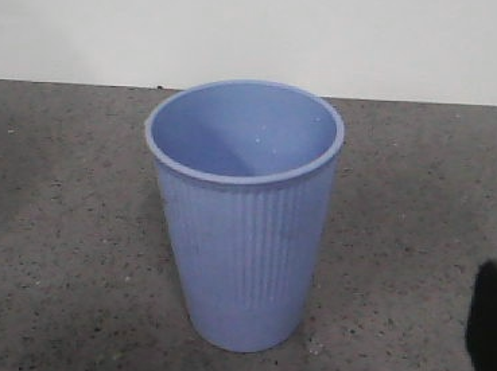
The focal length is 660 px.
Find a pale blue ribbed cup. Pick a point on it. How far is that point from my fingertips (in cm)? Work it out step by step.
Where the fingertips would meet: pixel (232, 311), depth ≈ 11.7 cm
Pale blue ribbed cup: pixel (245, 149), depth ≈ 31.8 cm
Ahead = object depth - fingertip depth = 31.8 - 11.7 = 20.1 cm
Right of the fingertips ≈ 0.8 cm
Down from the fingertips ≈ -2.3 cm
Straight-line distance = √(ahead² + right² + down²) = √(20.1² + 0.8² + (-2.3)²) = 20.2 cm
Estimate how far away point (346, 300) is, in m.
0.333
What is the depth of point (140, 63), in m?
0.524
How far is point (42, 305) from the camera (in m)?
0.333
